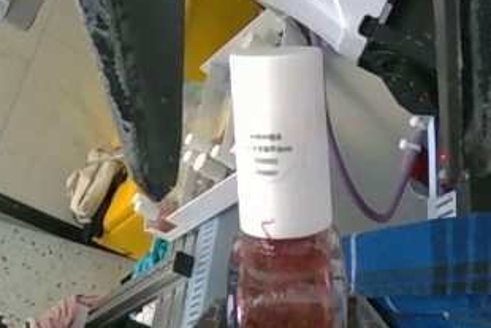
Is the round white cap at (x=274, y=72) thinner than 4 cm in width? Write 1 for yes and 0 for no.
1
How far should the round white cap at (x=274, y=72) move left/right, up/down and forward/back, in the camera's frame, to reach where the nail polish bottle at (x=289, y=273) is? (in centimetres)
Right by 0.2 cm, then down by 3.2 cm, then forward by 0.6 cm
